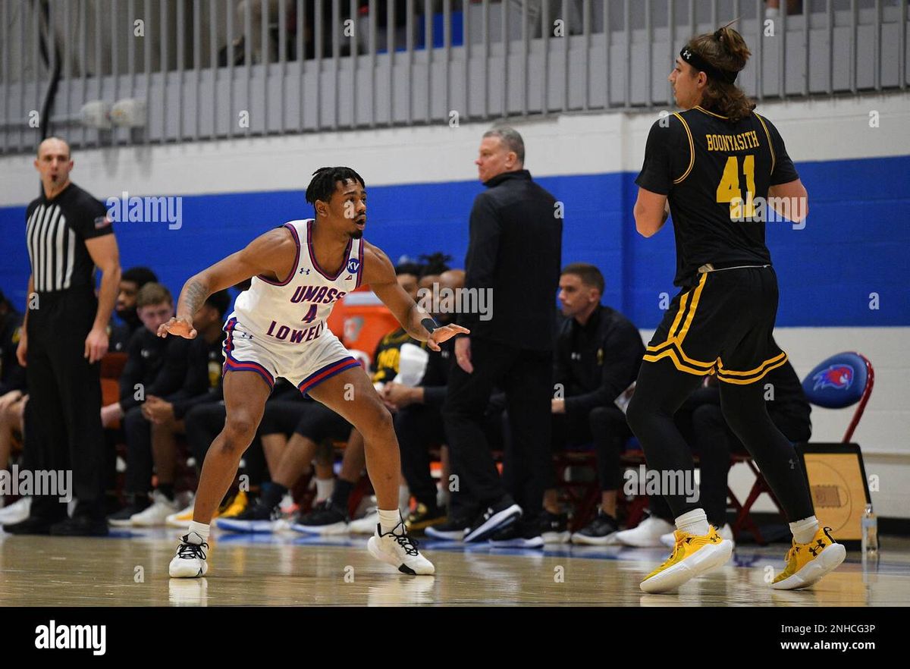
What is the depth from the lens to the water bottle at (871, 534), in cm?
629.7
